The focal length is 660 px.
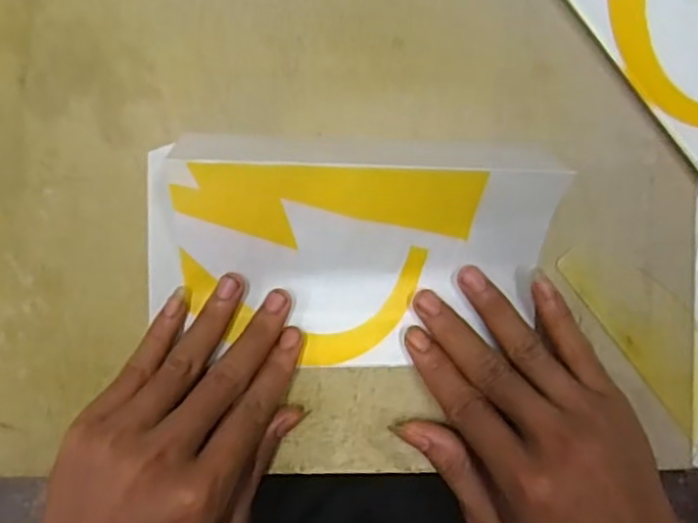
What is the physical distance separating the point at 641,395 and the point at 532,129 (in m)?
0.148

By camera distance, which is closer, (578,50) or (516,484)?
(516,484)

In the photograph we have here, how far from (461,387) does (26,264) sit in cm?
21.7

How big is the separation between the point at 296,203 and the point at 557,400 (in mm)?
147

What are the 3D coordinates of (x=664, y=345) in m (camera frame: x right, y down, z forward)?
(0.163, 0.044, 0.341)

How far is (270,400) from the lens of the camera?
30.1 cm

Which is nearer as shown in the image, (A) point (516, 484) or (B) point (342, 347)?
(A) point (516, 484)

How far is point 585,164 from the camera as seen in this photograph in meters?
0.336

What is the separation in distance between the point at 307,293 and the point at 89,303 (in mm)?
106

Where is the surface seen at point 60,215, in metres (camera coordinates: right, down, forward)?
(-0.140, -0.023, 0.317)

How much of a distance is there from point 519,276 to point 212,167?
160mm

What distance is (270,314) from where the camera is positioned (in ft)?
1.019

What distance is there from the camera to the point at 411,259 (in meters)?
0.321

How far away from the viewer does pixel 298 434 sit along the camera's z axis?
0.326 m

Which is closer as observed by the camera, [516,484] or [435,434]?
[516,484]

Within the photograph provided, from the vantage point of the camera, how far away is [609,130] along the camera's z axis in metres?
0.334

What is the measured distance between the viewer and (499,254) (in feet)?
1.056

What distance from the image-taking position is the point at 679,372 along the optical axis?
1.118 feet

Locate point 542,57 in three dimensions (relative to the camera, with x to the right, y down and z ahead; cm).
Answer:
(9.7, -10.3, 33.1)

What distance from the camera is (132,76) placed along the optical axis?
32.0 centimetres

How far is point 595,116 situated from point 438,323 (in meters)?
0.133
